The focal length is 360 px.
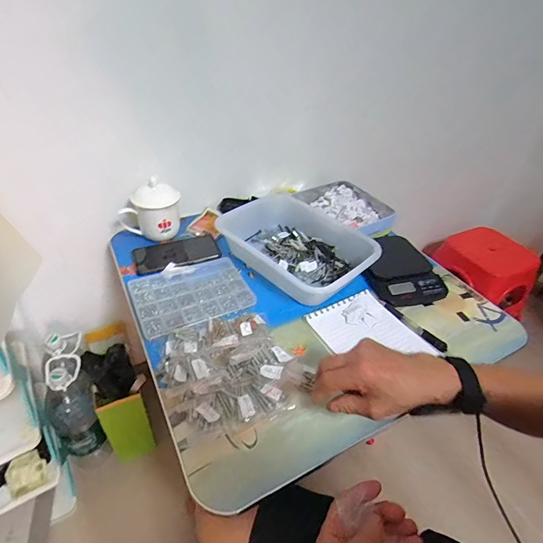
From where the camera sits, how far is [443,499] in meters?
0.878

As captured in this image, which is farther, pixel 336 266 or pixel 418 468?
pixel 418 468

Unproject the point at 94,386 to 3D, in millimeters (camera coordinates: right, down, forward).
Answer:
(-385, 251, 775)

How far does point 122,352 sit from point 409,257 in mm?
660

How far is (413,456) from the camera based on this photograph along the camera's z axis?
0.915m

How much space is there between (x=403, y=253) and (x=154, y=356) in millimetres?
499

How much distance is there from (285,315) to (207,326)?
5.51 inches

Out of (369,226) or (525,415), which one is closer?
(525,415)

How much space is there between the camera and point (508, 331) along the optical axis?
1.999 feet

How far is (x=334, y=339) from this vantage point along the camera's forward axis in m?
0.583

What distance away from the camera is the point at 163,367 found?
508 millimetres

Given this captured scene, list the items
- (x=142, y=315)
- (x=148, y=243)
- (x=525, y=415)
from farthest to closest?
(x=148, y=243)
(x=142, y=315)
(x=525, y=415)

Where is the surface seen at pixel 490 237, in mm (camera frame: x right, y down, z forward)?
(795, -124, 1296)

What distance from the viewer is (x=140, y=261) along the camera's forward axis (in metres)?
0.804

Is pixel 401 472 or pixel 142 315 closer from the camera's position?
pixel 142 315

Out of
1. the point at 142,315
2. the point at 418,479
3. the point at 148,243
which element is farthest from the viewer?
the point at 418,479

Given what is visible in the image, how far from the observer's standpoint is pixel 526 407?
414 millimetres

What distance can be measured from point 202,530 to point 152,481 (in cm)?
48.7

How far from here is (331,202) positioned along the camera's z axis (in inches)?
35.39

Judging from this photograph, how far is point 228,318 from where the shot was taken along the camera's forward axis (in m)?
0.602

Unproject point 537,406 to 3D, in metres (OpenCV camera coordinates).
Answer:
(0.306, 0.156, 0.411)

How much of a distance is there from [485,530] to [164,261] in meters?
0.975
